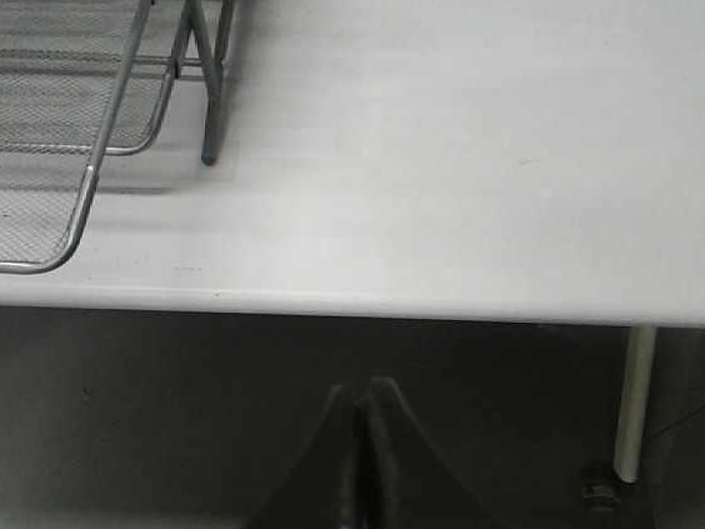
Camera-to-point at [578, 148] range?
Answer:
Around 48.3 cm.
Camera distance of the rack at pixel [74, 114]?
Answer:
Its depth is about 49.6 cm.
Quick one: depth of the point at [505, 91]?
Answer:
It's about 51.3 cm away.
